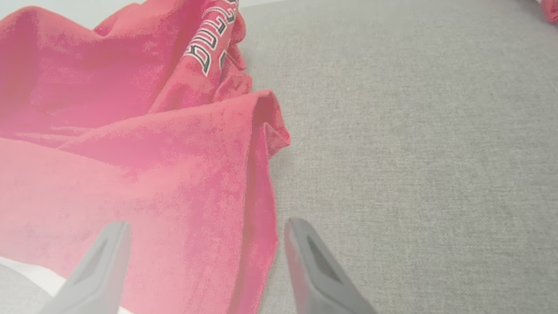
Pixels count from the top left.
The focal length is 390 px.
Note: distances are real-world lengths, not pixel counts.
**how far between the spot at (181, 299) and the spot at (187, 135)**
2.7 inches

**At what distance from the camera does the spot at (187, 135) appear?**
6.6 inches

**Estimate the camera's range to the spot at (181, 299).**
5.8 inches

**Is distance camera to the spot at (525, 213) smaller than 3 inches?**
no

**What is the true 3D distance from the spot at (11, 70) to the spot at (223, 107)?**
6.1 inches

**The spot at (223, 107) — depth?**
6.6 inches

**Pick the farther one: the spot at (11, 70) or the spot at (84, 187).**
the spot at (11, 70)

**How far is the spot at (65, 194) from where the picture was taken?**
6.3 inches

